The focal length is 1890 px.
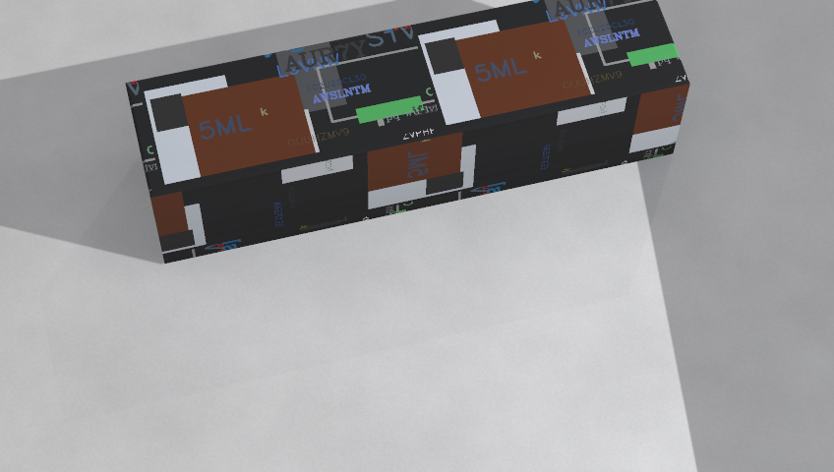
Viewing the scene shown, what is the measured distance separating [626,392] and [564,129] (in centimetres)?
8.7

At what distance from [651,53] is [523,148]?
0.051m

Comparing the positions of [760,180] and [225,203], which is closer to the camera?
[225,203]

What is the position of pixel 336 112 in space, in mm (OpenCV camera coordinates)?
(-25, -39, 596)

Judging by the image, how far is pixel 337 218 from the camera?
0.620m

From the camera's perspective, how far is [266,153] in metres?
0.588

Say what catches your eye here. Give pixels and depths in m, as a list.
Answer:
- box [404,120]: 0.594 m

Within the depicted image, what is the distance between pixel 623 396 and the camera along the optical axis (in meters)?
0.596

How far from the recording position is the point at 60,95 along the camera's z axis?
25.58 inches

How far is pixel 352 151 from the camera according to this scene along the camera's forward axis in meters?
0.589

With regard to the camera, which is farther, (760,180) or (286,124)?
(760,180)

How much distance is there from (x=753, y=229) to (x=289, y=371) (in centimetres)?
16.1

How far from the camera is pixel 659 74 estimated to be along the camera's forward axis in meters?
0.604

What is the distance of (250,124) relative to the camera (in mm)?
593

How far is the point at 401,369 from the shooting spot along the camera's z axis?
1.968ft

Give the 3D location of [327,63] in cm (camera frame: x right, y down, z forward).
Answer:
(-2.8, -5.5, 60.5)

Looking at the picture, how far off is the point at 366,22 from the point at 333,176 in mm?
90
